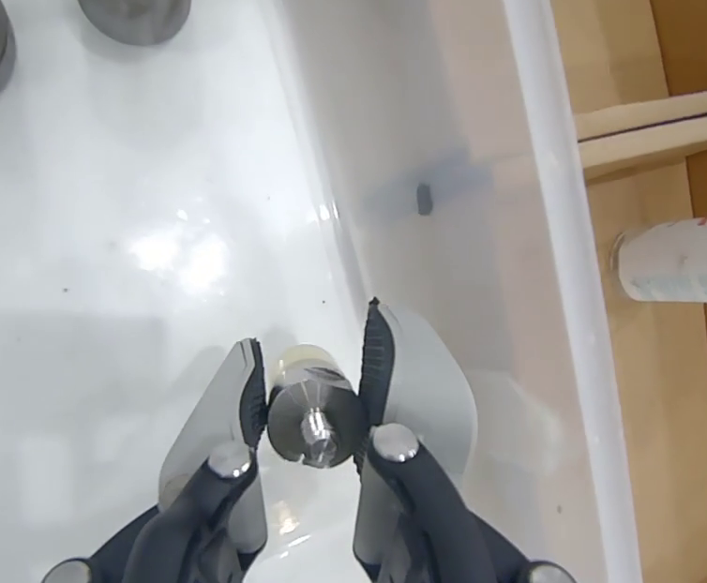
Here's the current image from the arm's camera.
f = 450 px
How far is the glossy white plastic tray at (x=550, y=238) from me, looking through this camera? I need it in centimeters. Approximately 10.4cm.
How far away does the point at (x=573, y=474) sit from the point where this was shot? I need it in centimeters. 11.5cm from the camera.
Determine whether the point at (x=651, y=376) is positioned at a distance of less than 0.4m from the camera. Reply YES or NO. YES
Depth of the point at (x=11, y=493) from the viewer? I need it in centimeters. Around 13.7cm.
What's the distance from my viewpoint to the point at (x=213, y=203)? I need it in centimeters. Around 16.8cm.
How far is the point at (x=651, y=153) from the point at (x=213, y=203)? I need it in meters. About 0.157m.
